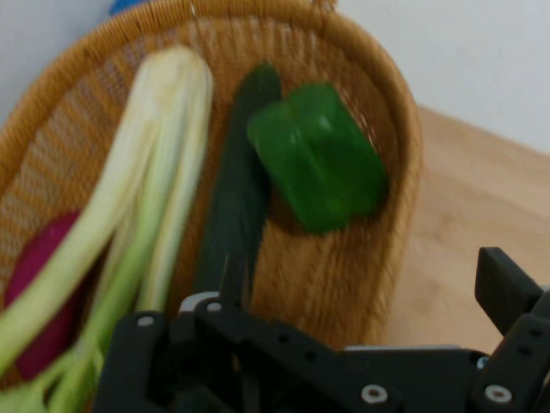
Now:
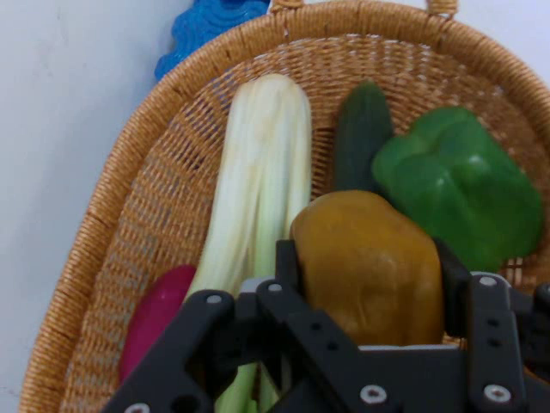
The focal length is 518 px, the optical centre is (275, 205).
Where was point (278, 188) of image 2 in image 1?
[170, 147]
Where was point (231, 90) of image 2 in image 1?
[139, 58]
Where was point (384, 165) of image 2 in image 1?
[255, 127]
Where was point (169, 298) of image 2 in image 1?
[57, 236]
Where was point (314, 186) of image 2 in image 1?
[211, 153]
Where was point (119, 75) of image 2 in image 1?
[53, 48]
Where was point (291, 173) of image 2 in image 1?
[186, 136]
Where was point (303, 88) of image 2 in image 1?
[210, 64]
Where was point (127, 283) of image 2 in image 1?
[24, 226]
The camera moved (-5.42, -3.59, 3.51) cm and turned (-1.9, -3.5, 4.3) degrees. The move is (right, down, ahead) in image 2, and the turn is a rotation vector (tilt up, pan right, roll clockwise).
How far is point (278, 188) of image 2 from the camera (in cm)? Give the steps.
In image 1: (170, 147)
Lens distortion: small
Without the rotation = (170, 147) rotated by (1.9, 3.5, -4.3) degrees = (198, 137)
Disparity in x = 198 − 278 = -80 px
Pixels from centre = 198 − 275 = -77 px
Depth = (focal length × move right − pixels from centre × move ahead) / disparity = (518 × (-5.42) − (-77) × 3.51) / (-80) = (-2807.56 − (-270.27)) / (-80) = -2537.29 / (-80) = 31.7 cm
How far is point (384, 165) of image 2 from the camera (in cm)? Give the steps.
In image 1: (255, 127)
Lens distortion: small
Without the rotation = (255, 127) rotated by (1.9, 3.5, -4.3) degrees = (280, 110)
Disparity in x = 280 − 384 = -104 px
Pixels from centre = 280 − 275 = 5 px
Depth = (focal length × move right − pixels from centre × move ahead) / disparity = (518 × (-5.42) − 5 × 3.51) / (-104) = (-2807.56 − 17.55) / (-104) = -2825.11 / (-104) = 27.2 cm
